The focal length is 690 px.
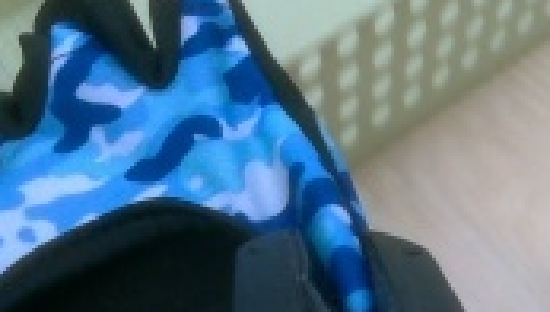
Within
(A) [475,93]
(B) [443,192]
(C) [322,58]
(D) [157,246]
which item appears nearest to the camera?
(D) [157,246]

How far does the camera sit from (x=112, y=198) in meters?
0.099

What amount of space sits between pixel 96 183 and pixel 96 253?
0.012 meters

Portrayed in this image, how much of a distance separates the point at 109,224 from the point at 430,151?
20.7 cm

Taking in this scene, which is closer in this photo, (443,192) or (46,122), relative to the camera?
(46,122)

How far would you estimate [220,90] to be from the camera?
10.6 centimetres

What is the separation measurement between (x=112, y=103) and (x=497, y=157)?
0.202m

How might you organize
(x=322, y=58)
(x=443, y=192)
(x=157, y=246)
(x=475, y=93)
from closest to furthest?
(x=157, y=246) < (x=322, y=58) < (x=443, y=192) < (x=475, y=93)

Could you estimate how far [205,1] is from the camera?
11.6 centimetres

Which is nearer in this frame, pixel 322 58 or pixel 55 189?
pixel 55 189

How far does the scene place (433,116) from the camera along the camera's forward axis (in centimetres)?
29.3

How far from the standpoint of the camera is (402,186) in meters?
0.273

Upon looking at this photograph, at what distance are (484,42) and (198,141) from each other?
8.03 inches

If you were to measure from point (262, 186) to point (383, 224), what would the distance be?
173 millimetres

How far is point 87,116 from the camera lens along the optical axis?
0.107m

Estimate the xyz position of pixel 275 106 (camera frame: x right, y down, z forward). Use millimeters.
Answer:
(0, -7, 104)

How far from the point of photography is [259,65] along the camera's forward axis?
0.110 m

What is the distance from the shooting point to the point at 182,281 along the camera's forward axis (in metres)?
0.093

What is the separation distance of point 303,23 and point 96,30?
0.233 meters

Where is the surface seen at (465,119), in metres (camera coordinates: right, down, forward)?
(0.078, -0.014, 0.290)

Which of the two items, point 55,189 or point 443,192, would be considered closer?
point 55,189

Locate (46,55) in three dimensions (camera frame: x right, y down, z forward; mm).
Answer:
(-35, -15, 109)

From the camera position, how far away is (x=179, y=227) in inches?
3.74
